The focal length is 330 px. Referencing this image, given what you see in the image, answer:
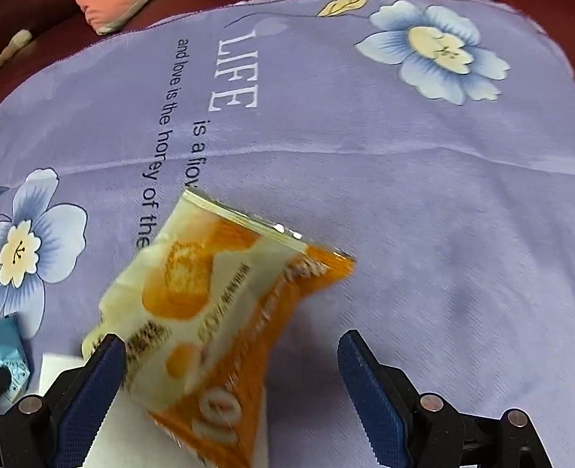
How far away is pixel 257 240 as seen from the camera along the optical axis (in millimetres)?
153

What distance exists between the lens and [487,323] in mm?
154

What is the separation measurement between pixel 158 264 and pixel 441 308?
0.150 m

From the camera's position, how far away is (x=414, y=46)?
0.234 m

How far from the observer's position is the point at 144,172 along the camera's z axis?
0.748ft

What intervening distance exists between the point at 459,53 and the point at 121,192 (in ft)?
0.997

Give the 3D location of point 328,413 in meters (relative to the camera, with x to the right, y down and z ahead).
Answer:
(0.024, 0.091, 0.153)

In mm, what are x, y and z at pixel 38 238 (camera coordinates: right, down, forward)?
(-211, 1, 225)

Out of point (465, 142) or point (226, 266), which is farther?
point (465, 142)

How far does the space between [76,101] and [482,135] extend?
0.380 meters

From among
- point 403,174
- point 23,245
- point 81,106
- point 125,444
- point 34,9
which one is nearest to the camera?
point 125,444

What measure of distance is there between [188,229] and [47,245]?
0.155m

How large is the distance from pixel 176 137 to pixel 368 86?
0.491 ft

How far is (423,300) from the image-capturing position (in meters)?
0.166

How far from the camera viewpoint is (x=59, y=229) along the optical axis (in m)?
0.225

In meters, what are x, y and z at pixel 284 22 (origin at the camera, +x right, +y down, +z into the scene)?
(0.005, -0.197, 0.266)

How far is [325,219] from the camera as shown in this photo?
0.193 meters

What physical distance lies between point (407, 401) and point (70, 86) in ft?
1.373

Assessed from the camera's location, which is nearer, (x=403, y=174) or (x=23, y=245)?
(x=403, y=174)

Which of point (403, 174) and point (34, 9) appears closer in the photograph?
point (403, 174)

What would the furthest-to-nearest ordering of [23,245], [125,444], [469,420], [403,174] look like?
[23,245]
[403,174]
[125,444]
[469,420]

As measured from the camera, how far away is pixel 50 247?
22.0 centimetres

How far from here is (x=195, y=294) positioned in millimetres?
138
